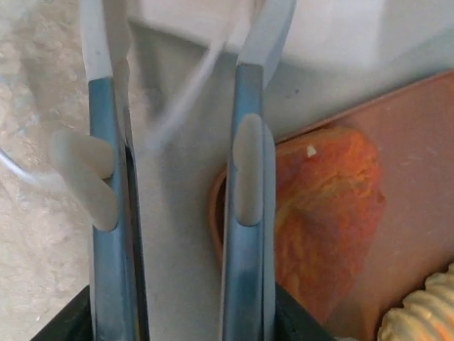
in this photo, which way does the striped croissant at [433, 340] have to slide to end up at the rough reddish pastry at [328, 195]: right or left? left
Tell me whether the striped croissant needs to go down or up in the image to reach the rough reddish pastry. up
